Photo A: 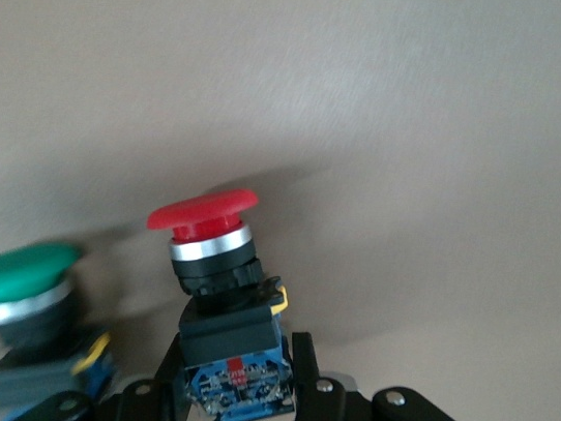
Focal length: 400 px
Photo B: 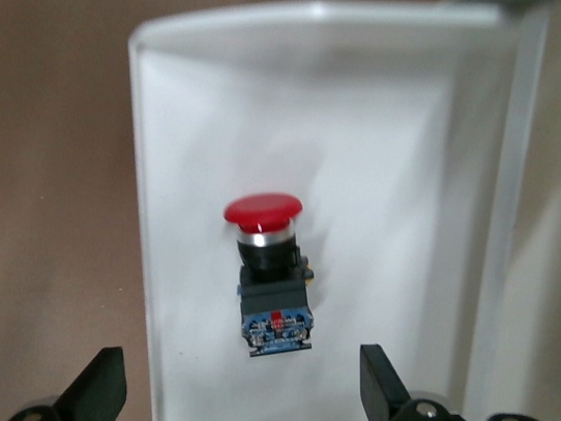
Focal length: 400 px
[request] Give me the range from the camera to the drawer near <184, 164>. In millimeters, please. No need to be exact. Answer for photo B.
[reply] 267
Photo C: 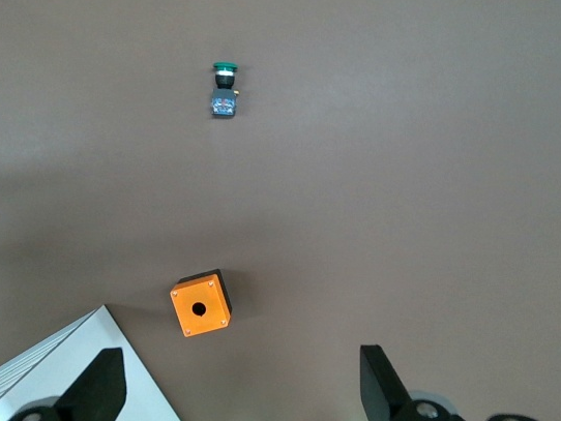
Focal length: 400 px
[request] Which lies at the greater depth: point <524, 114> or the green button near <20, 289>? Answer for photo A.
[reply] point <524, 114>
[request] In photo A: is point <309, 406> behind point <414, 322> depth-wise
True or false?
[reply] false
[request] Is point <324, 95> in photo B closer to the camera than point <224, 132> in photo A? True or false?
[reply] false
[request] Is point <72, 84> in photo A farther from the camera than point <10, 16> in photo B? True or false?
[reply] false
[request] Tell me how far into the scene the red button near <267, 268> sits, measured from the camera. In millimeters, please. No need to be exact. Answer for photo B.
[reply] 258
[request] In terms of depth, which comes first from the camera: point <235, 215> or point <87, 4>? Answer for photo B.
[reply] point <235, 215>
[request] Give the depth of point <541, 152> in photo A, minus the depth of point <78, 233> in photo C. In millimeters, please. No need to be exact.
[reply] -492
